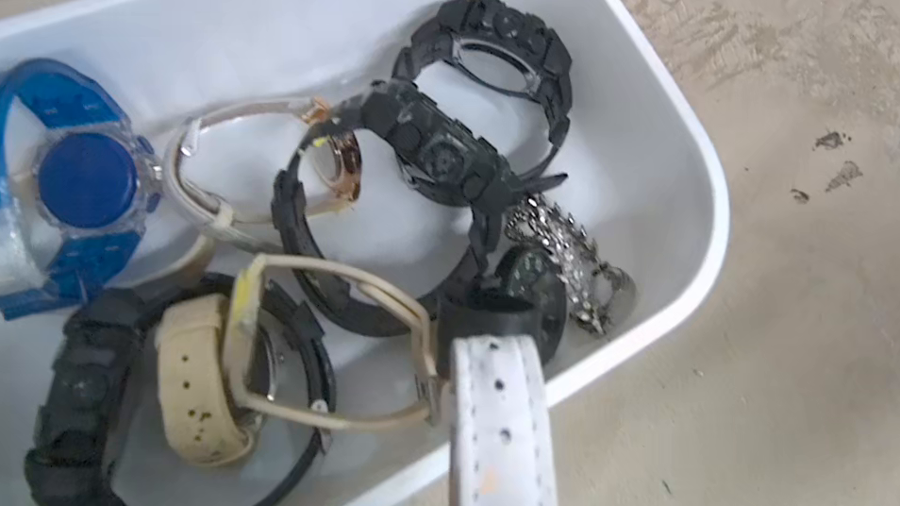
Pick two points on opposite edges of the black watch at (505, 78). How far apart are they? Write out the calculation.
True size ≈ 6.4 cm
Opposite edges: (430, 20), (569, 127)
Size in pixels = √((569 − 430)² + (127 − 20)²) = 175 px
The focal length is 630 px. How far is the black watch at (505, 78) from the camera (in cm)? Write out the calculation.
Distance from the camera = focal length × true size ÷ size in pixels = 630 × 6.4 ÷ 175 = 23.0 cm
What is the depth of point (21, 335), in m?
0.204
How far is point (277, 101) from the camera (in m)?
0.228
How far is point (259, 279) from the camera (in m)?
0.179
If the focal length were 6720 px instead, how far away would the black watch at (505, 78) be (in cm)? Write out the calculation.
Distance from the camera = focal length × true size ÷ size in pixels = 6720 × 6.4 ÷ 175 = 245.8 cm
